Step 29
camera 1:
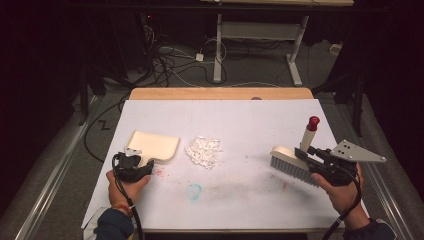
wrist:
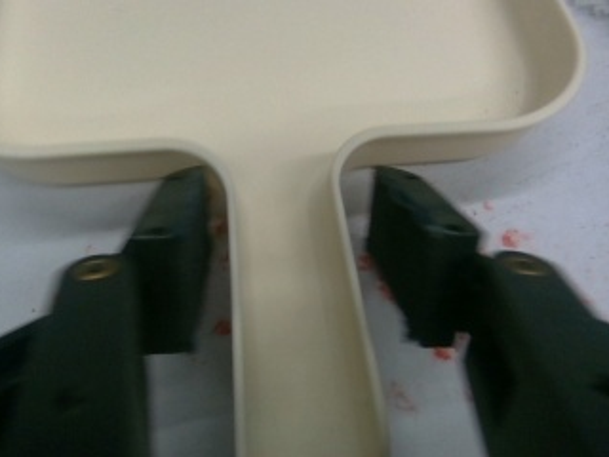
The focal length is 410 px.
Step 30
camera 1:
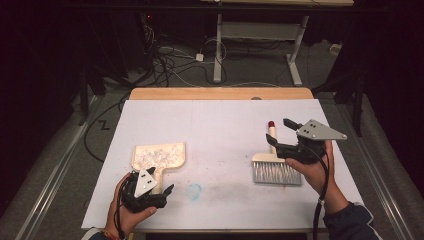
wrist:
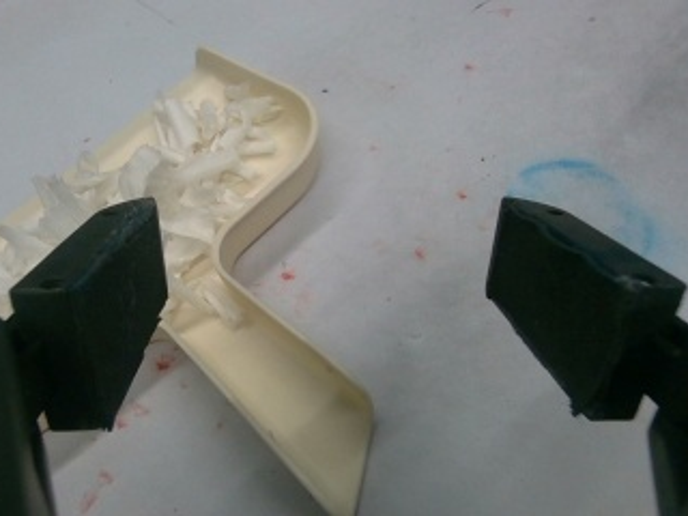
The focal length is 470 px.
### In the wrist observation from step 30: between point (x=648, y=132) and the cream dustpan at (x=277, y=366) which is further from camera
point (x=648, y=132)

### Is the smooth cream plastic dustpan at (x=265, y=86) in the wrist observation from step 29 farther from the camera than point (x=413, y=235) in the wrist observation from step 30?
no

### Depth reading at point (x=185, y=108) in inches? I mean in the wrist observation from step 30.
7.5 inches

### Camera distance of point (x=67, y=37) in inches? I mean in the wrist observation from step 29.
4.4 inches

